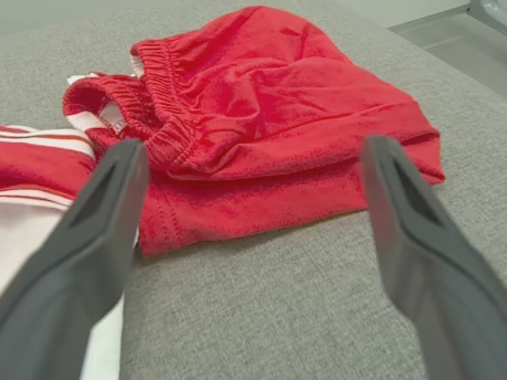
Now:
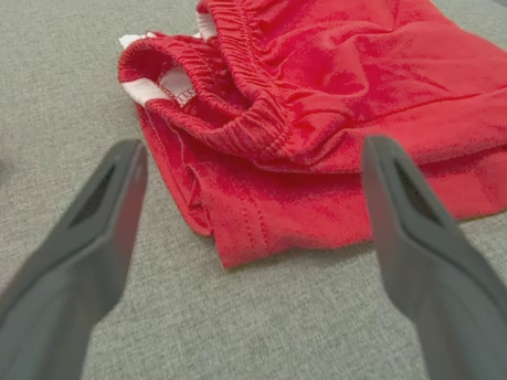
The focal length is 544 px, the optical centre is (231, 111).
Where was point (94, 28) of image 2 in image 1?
[47, 70]
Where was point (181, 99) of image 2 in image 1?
[117, 128]
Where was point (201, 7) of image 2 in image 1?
[133, 50]
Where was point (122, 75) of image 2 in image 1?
[66, 109]
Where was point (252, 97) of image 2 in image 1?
[164, 121]
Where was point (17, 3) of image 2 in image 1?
out of view
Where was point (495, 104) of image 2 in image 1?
[363, 120]
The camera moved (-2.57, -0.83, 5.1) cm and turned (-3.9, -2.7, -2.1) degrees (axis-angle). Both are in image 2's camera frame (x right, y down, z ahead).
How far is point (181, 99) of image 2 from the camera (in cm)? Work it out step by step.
In image 1: (117, 128)
Lens distortion: small
Corrected for the turn = (117, 128) rotated by (3.9, 2.7, 2.1) degrees = (144, 87)
Disparity in x = 144 - 181 = -37 px
Pixels from centre = 144 - 231 = -87 px
Depth = (focal length × move right - pixels from centre × move ahead) / disparity = (544 × (-2.57) - (-87) × 5.1) / (-37) = (-1398.08 - (-443.7)) / (-37) = -954.38 / (-37) = 25.8 cm
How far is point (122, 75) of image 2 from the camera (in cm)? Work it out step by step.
In image 1: (66, 109)
Lens distortion: small
Corrected for the turn = (66, 109) rotated by (3.9, 2.7, 2.1) degrees = (94, 67)
Disparity in x = 94 - 122 = -28 px
Pixels from centre = 94 - 231 = -137 px
Depth = (focal length × move right - pixels from centre × move ahead) / disparity = (544 × (-2.57) - (-137) × 5.1) / (-28) = (-1398.08 - (-698.7)) / (-28) = -699.38 / (-28) = 25.0 cm
